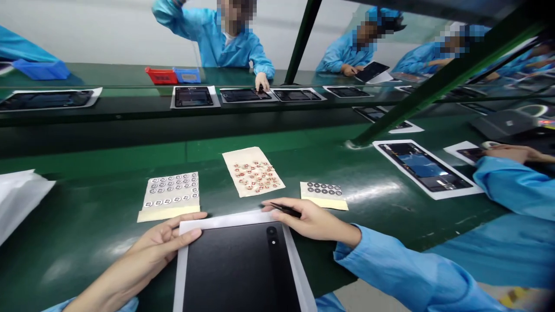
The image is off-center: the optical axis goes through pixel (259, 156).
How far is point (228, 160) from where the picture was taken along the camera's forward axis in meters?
0.406

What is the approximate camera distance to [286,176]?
1.264 feet

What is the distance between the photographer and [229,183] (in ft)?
1.171

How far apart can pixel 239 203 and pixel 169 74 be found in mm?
887

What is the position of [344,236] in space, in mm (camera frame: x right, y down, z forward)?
(135, 169, 220)

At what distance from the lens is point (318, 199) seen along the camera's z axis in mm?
346

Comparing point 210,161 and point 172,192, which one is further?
point 210,161

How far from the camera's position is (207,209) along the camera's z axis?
307mm

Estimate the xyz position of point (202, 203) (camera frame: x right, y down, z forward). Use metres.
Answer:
(-0.131, 0.141, 0.318)

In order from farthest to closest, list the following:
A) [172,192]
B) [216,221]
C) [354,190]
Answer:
[354,190]
[172,192]
[216,221]

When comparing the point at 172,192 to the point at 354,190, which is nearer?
the point at 172,192

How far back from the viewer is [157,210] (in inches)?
11.53

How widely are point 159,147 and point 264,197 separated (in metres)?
0.377

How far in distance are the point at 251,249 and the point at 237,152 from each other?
304 millimetres

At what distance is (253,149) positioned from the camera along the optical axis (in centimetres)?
44.6

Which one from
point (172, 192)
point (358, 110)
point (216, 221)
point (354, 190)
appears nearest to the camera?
point (216, 221)

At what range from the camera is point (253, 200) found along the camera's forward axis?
1.085 feet

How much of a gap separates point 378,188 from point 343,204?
5.45 inches

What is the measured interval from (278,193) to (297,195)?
4.6cm

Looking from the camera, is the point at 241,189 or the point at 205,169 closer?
the point at 241,189

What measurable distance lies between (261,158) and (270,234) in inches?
10.02

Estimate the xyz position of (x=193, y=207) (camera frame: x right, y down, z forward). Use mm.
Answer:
(-145, 146, 303)

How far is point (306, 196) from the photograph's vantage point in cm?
34.9
